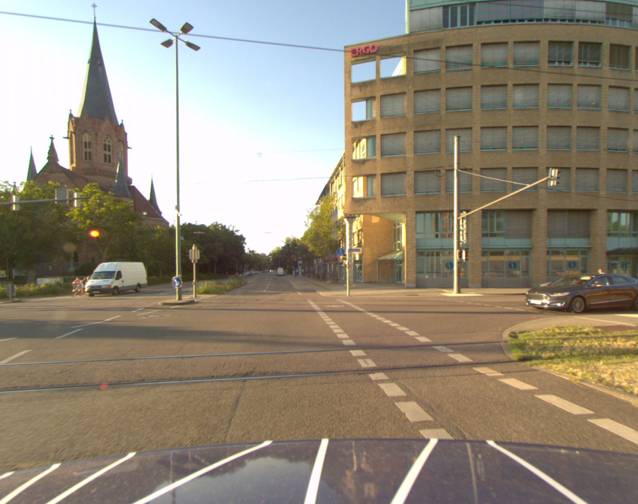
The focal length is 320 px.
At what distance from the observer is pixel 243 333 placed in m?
8.90

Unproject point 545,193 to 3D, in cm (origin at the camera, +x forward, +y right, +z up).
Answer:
(2728, 1925, 486)

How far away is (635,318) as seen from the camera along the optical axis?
399 inches

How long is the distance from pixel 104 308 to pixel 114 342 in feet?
33.3

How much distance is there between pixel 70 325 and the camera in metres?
10.6

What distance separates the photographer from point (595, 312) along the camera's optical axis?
36.7 feet

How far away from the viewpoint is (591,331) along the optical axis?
775 cm

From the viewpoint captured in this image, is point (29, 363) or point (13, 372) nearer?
point (13, 372)

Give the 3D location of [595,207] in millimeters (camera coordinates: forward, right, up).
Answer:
(27490, 23784, 3708)

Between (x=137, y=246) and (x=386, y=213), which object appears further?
(x=137, y=246)

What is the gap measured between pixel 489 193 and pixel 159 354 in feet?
92.9

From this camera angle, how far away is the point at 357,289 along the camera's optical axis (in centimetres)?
2864

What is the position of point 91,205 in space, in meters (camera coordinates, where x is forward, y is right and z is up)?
(38.45, -26.28, 5.29)

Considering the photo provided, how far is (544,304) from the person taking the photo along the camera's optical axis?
40.6ft

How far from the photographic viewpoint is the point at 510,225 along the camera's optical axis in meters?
27.9

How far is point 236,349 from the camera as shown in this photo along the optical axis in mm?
7053

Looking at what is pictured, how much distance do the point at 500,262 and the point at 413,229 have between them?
8.18 metres

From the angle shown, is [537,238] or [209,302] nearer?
[209,302]

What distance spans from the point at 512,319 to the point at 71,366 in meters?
11.7

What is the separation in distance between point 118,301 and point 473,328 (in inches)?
806

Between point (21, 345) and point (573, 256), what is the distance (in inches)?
1411

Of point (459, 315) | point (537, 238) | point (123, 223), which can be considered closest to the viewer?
point (459, 315)

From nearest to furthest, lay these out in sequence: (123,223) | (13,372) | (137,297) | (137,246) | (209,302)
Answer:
(13,372)
(209,302)
(137,297)
(123,223)
(137,246)
